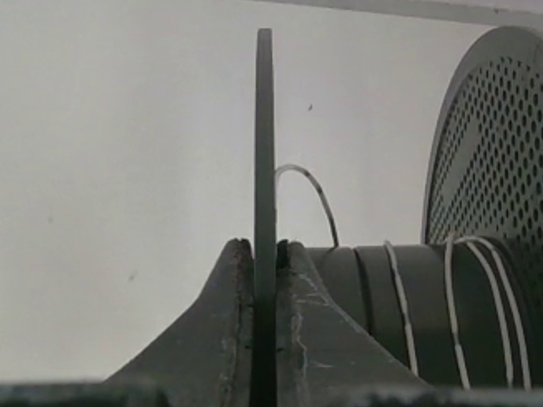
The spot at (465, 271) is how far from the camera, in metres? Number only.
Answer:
0.181
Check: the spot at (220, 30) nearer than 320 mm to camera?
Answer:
no
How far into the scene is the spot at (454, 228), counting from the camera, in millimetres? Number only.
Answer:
223
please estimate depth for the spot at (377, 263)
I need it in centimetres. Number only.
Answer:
18.3
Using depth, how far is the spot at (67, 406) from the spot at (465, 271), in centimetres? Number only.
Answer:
15.8
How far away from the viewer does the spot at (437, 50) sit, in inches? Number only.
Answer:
22.8
